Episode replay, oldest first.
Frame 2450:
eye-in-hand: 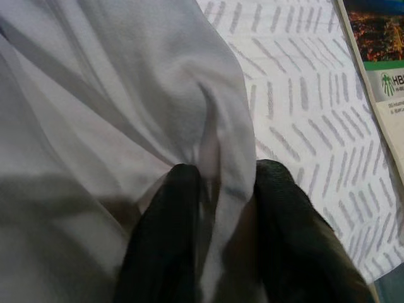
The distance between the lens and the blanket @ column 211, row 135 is 8.7 cm.
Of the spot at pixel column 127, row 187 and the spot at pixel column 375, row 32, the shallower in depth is the spot at pixel column 127, row 187.
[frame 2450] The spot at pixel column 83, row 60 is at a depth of 9.7 cm.
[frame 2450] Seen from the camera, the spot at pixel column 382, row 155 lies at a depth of 24.1 cm.
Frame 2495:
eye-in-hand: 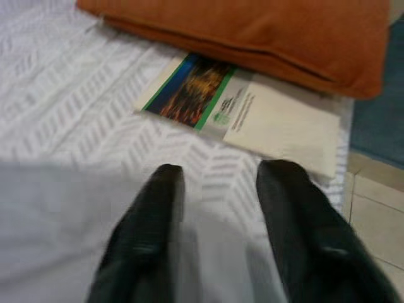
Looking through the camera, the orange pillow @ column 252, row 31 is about 35.7 cm away.
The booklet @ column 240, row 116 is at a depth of 36.2 cm.
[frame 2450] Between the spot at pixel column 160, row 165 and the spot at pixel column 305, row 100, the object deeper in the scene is the spot at pixel column 305, row 100.
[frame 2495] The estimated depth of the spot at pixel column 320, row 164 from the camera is 32.3 cm.
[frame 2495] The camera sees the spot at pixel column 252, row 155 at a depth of 32.8 cm.
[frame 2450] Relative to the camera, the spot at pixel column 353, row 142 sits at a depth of 22.2 cm.
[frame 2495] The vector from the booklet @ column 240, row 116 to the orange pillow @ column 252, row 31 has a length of 12.0 cm.
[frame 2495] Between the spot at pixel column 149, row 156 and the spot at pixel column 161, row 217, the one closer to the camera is the spot at pixel column 161, row 217.
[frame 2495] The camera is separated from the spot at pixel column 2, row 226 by 26.2 cm.
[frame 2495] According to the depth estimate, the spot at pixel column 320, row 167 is 32.1 cm from the camera.
